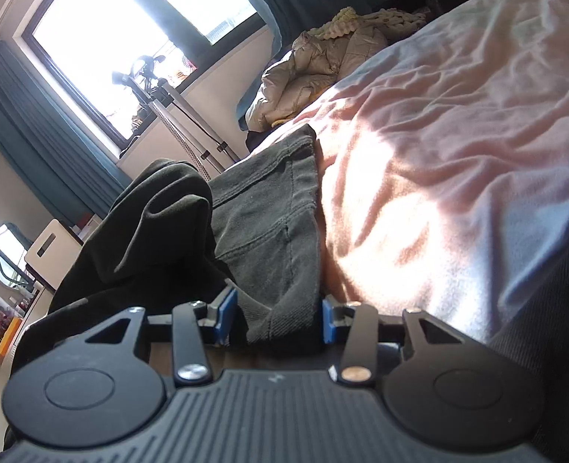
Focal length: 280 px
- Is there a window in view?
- Yes, there is a window in the background.
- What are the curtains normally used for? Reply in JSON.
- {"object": "curtains", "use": "covering a window to block light"}
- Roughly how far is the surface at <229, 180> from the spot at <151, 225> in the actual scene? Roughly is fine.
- Approximately 148 mm.
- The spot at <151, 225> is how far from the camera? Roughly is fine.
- Approximately 188 mm.
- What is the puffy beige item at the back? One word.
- Jacket
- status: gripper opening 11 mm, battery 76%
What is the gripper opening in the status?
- 11 mm
